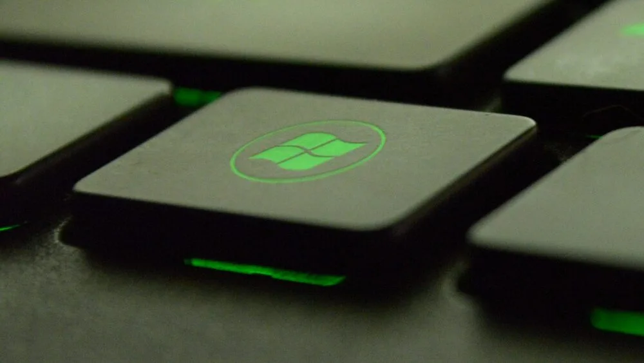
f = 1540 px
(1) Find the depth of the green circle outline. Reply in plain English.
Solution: Close to 2.5 inches.
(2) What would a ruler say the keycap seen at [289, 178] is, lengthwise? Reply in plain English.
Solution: 0.8 inches, roughly.
